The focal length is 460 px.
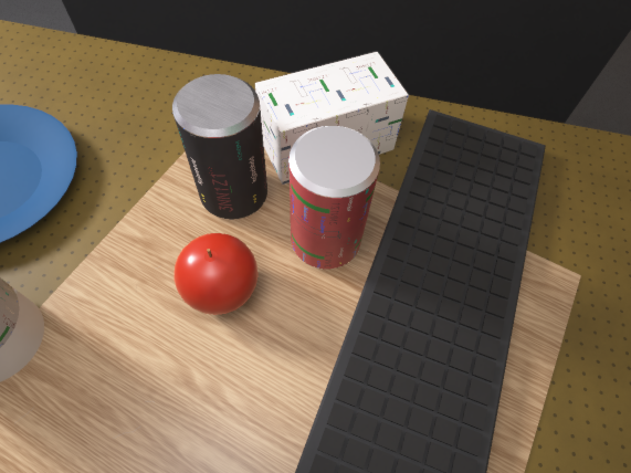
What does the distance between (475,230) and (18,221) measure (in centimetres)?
41.7

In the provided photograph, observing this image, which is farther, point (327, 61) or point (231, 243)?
point (327, 61)

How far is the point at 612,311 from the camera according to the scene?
1.349 ft

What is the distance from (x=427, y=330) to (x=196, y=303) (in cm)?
18.7

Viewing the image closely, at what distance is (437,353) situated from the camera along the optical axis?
0.37 metres

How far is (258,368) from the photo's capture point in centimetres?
37.4

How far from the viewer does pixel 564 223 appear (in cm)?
45.7

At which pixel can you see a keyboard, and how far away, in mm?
[429, 330], 377 mm

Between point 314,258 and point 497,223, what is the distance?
179 millimetres

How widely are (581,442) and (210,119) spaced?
37.9 centimetres

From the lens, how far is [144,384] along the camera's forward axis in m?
0.36

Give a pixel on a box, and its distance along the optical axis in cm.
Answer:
(330, 102), 41.8 cm

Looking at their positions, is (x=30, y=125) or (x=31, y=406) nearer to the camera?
(x=31, y=406)

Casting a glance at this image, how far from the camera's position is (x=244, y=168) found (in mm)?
382

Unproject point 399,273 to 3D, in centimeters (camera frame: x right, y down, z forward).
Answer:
(7.4, 3.3, 40.2)

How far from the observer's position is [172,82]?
533 mm

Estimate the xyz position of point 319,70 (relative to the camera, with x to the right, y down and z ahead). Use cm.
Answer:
(0.4, -15.8, 43.9)

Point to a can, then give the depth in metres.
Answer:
[223, 144], 0.348 metres

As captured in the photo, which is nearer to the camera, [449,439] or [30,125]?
[449,439]

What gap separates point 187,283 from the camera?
35.3cm
